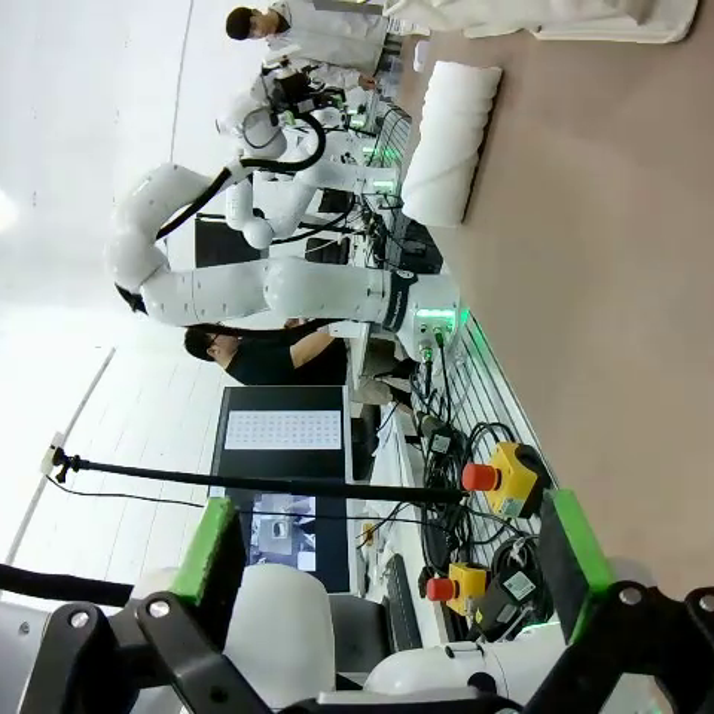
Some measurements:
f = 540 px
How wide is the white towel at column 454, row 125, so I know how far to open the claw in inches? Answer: Roughly 3.1 inches.
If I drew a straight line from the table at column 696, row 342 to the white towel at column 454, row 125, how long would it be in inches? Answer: About 17.5 inches apart.
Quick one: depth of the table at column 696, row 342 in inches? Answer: I'd say 10.3 inches.
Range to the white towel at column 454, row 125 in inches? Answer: 23.5 inches.
